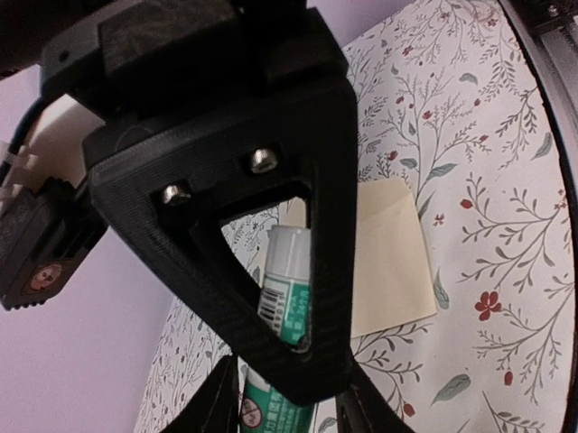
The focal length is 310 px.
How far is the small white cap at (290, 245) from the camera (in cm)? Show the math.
Physical size ≈ 1.4 cm
Endpoints: (286, 277), (293, 227)
Size in the image = √((293 - 286)² + (277 - 227)²) = 50 px
Distance from the camera = focal length · physical size / size in the image = 310 · 1.4 / 50 = 8.7 cm
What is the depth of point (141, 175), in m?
0.062
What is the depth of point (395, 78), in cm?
35.2
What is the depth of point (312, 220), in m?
0.073
